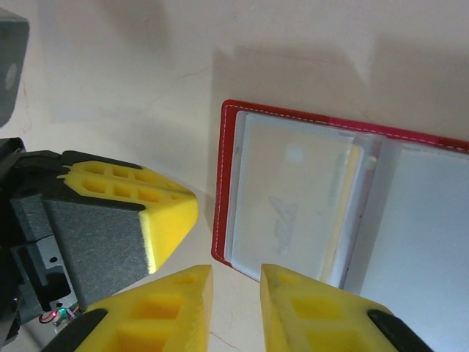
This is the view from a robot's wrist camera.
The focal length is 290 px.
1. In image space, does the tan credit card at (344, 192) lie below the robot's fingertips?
No.
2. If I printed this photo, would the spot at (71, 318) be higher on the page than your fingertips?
No.
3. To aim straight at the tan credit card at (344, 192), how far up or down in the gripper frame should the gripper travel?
10 mm up.
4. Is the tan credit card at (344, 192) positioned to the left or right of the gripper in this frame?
Right.
